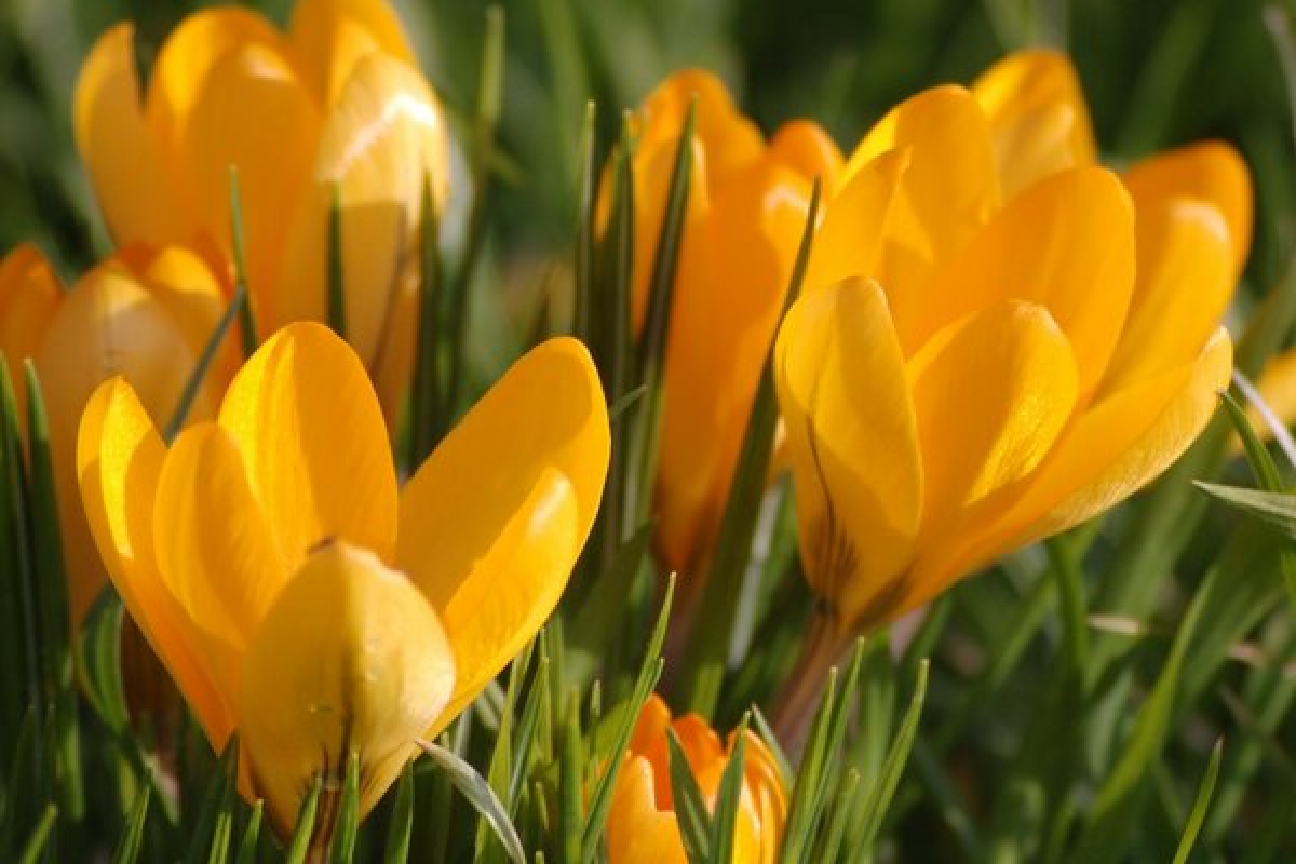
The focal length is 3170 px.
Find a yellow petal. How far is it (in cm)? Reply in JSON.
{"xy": [722, 355], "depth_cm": 27.3}
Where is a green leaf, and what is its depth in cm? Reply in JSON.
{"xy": [739, 521], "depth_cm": 26.6}
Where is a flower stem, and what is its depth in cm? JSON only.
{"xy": [808, 679], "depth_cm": 26.4}
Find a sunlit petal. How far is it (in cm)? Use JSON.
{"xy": [508, 508], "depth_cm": 23.5}
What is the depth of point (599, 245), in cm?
27.9
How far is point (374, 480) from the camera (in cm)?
23.6
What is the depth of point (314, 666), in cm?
21.9
